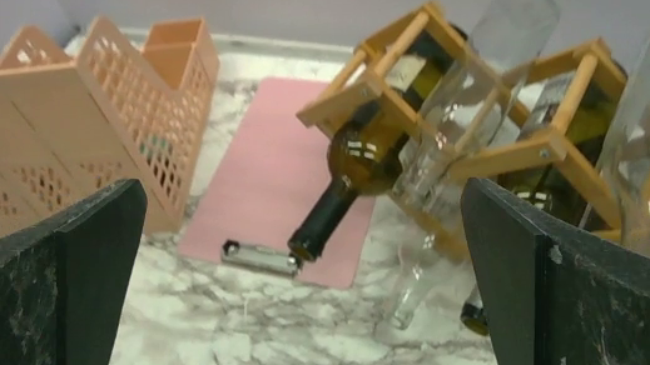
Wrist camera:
Suppose a sheet of paper hides the photo's left half. Would most of the wine rack @ (521,154) be hidden?

no

Would you need to subtract from the wine rack @ (521,154)'s x-coordinate to reach the centre's x?

yes

